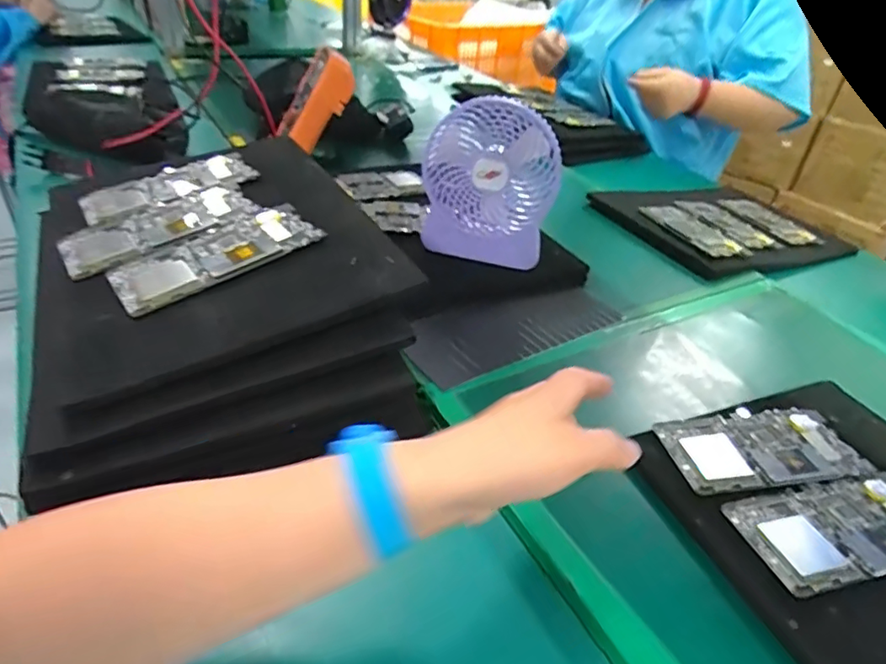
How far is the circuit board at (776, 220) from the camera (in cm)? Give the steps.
Edge pixels: (717, 201), (823, 242)
Actual span: about 16.5 cm
Span in the image = sqrt((823 - 717)^2 + (242 - 201)^2) = 114 px
Focal length: about 570 px
Depth = focal length * actual span / span in the image = 570 * 16.5 / 114 = 82.5 cm
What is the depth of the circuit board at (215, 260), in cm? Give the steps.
Edge pixels: (117, 297), (301, 218)
Actual span: about 15.9 cm
Span in the image = sqrt((301 - 117)^2 + (297 - 218)^2) = 200 px
Depth = focal length * actual span / span in the image = 570 * 15.9 / 200 = 45.3 cm
